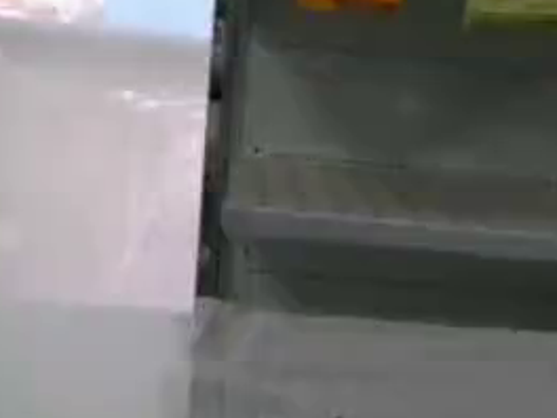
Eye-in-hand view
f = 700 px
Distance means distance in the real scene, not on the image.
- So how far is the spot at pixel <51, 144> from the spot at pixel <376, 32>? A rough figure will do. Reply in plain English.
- The actual distance between the spot at pixel <51, 144> and the spot at pixel <376, 32> is close to 75 cm.
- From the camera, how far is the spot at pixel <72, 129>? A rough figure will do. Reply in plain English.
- The spot at pixel <72, 129> sits 155 cm from the camera.
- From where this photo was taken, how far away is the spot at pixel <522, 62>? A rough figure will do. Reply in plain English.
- Looking through the camera, the spot at pixel <522, 62> is about 133 cm away.
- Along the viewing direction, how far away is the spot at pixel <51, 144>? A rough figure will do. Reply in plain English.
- The distance from the camera to the spot at pixel <51, 144> is 156 cm.
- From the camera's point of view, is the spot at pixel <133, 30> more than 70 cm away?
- yes
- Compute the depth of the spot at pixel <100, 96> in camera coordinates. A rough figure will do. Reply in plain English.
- The distance between the lens and the spot at pixel <100, 96> is 154 cm.
